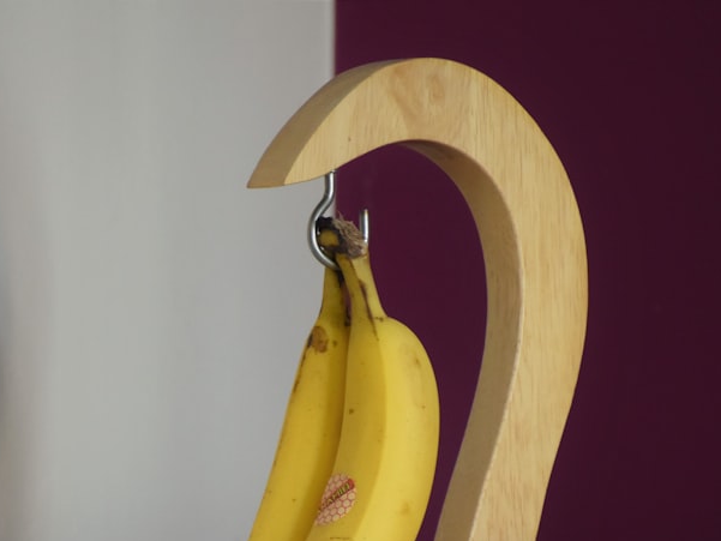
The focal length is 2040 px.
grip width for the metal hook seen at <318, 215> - 2.6 centimetres.
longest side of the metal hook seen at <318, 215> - 3.8 centimetres.
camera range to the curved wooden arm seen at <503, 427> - 84.7 centimetres.
